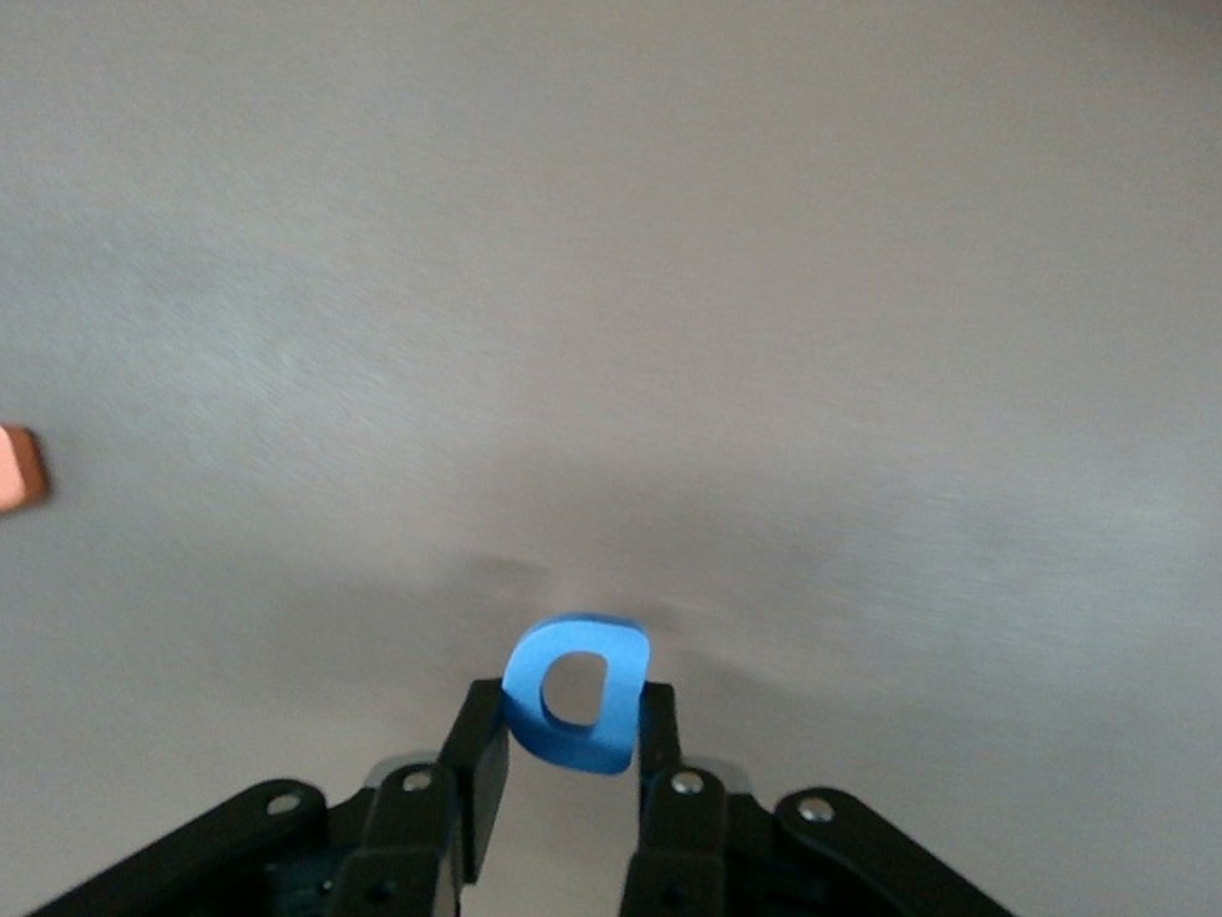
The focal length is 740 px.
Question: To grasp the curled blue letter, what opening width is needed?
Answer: 2.8 centimeters

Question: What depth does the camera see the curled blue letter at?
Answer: 15.3 centimeters

